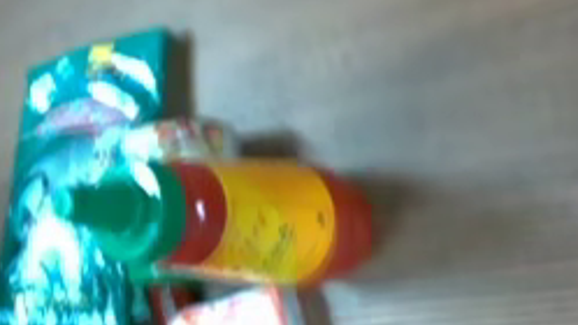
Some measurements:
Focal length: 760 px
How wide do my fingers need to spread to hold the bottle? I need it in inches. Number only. 1.9
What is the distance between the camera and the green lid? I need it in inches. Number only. 10.8
